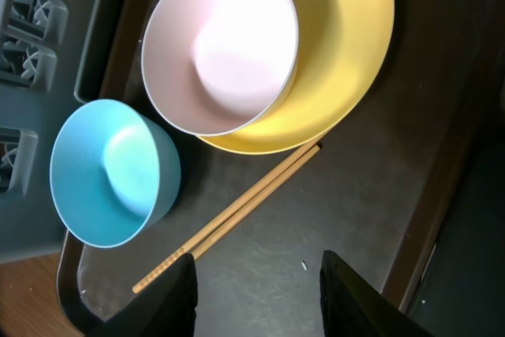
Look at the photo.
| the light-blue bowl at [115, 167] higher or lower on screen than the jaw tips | higher |
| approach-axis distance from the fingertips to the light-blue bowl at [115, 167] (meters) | 0.197 |
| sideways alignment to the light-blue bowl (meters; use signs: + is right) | -0.135 |
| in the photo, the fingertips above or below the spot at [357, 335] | above |
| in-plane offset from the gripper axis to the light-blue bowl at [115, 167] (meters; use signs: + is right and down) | -0.135, 0.052 |
